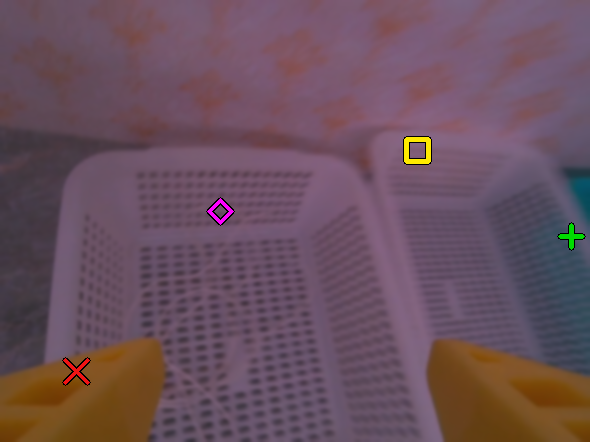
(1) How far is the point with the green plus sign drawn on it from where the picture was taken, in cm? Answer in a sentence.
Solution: The scene depth at the point with the green plus sign drawn on it is 42.7 centimeters.
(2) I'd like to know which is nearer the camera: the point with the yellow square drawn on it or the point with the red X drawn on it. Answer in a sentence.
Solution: Of the point with the yellow square drawn on it and the point with the red X drawn on it, the lower depth value goes to the point with the red X drawn on it.
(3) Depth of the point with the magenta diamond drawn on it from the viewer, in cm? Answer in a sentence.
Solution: The point with the magenta diamond drawn on it appears at a camera distance of 37.6 centimeters.
